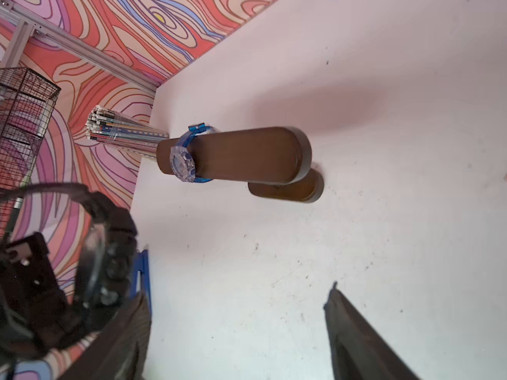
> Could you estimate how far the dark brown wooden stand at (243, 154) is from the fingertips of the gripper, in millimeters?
161
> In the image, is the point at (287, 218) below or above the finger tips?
above
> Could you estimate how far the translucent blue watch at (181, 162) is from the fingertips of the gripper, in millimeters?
219
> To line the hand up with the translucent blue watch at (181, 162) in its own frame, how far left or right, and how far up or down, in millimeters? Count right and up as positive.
[-69, -51]
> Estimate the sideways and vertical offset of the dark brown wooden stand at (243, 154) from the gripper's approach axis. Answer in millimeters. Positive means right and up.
[2, -21]
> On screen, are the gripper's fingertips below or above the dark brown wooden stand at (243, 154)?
below
